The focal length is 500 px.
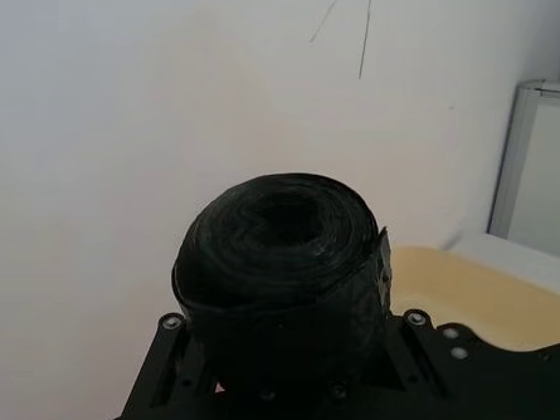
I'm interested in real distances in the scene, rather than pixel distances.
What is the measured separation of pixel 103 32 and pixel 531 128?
77.4cm

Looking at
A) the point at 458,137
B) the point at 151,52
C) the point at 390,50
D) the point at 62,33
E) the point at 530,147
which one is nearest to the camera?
the point at 62,33

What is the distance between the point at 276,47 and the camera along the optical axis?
38.3cm

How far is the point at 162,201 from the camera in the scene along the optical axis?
346 mm

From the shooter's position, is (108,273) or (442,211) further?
(442,211)

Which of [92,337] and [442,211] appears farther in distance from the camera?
[442,211]

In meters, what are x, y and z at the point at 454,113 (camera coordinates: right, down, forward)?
(0.236, -0.129, 0.674)

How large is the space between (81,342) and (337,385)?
0.25 meters

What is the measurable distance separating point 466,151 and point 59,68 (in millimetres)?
628

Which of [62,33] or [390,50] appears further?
[390,50]

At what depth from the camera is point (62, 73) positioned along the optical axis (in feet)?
0.87

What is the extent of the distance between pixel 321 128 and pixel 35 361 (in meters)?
0.30

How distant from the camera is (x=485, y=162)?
83.0 cm

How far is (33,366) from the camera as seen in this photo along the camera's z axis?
0.30m

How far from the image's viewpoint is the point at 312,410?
0.12m

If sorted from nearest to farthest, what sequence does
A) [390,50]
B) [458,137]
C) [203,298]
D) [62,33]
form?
[203,298]
[62,33]
[390,50]
[458,137]

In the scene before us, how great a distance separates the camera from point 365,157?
536 mm

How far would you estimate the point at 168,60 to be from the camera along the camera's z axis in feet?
1.03

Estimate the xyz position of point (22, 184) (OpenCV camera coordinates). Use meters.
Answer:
(-0.140, -0.014, 0.267)

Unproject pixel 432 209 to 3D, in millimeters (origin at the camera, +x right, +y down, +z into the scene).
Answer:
(221, -1, 722)

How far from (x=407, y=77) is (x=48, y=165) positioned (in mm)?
400

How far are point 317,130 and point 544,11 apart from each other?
1.892ft

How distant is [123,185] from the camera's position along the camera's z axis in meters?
0.32
